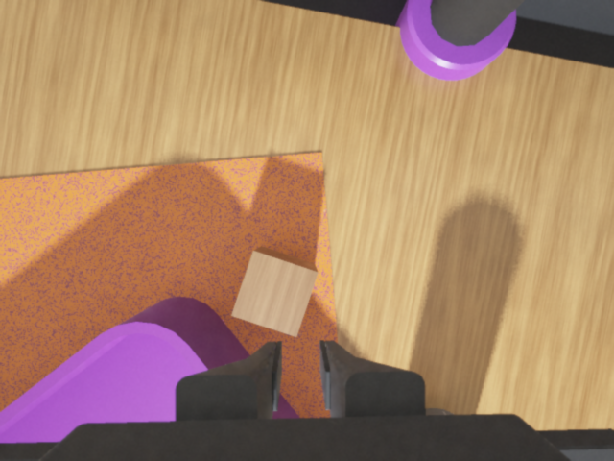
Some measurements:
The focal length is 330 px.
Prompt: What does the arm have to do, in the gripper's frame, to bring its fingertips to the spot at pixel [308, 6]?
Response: Right: 9 mm / up: 289 mm / forward: 226 mm.

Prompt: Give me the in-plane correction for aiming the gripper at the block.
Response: Left: 18 mm / up: 5 mm.

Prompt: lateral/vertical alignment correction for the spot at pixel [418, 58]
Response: Right: 99 mm / up: 193 mm.

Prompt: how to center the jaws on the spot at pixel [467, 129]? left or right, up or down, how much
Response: Right: 147 mm / up: 137 mm.

